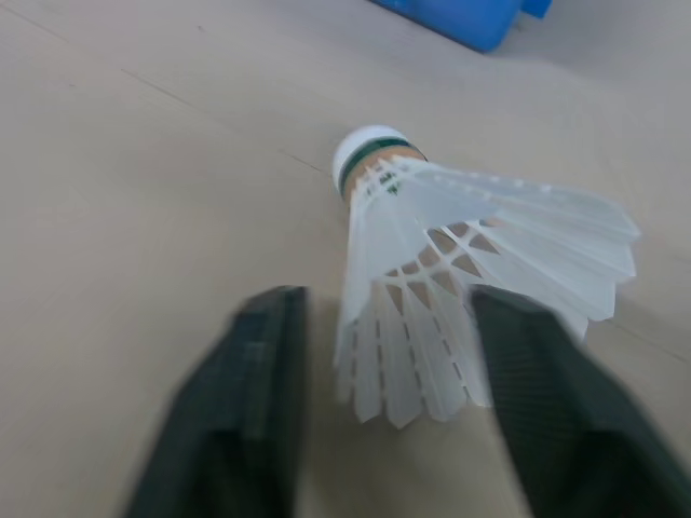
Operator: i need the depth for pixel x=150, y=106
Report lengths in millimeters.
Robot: roughly 150 mm
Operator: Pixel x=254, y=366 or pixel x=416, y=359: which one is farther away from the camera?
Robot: pixel x=416, y=359
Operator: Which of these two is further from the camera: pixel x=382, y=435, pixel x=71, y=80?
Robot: pixel x=71, y=80
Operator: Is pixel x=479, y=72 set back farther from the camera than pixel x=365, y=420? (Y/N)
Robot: Y
